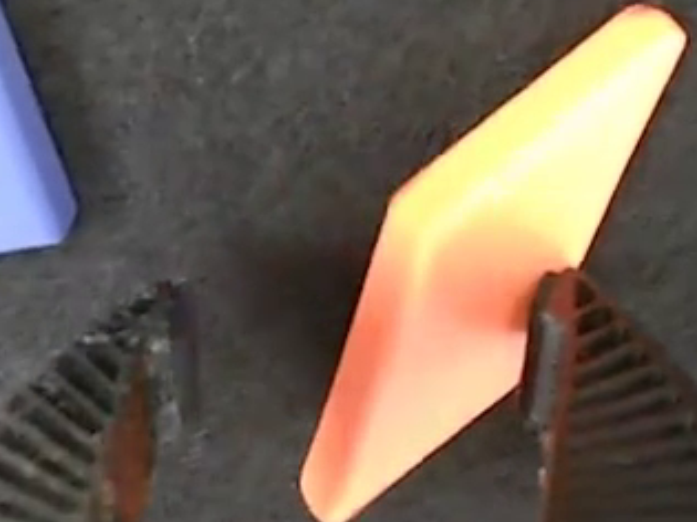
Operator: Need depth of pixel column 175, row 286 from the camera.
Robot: 12 centimeters
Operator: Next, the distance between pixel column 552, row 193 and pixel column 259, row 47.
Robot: 4 centimeters
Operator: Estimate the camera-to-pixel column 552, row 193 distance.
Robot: 11 centimeters
